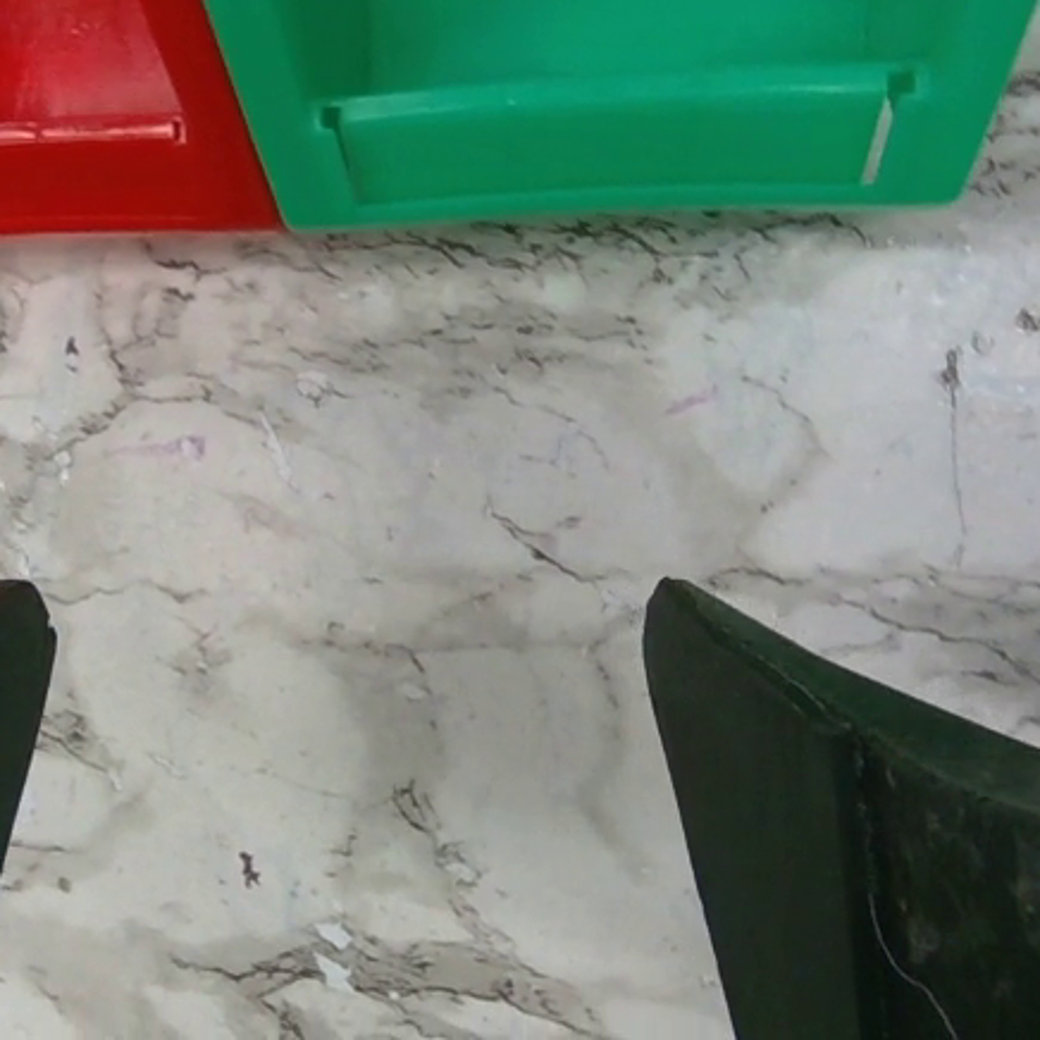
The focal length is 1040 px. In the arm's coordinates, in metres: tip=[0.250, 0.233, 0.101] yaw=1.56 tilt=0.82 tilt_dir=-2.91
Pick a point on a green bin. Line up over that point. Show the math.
Green bin: at (509, 56)
Spot straight below the gripper: (455, 525)
Gap right in the image ~ 0.014 m
Gap up in the image ~ 0.099 m
Image right, in the arm's axes = (cos(yaw), sin(yaw)) = (cos(1.56), sin(1.56)) = (0.011, 1.000)
Image up, in the arm's axes = (-sin(yaw), cos(yaw)) = (-1.000, 0.011)
Move = gap right * image right + gap up * image up = 0.014 * (0.011, 1.000) + 0.099 * (-1.000, 0.011) = (-0.099, 0.015) m
Target = tip + move = (0.250, 0.233) + (-0.099, 0.015) = (0.151, 0.248) m
Length of the move = sqrt((-0.099)**2 + 0.015**2) = 0.100 m
Already lined up (within 0.02 m)? 0.100 >= 0.02, so no
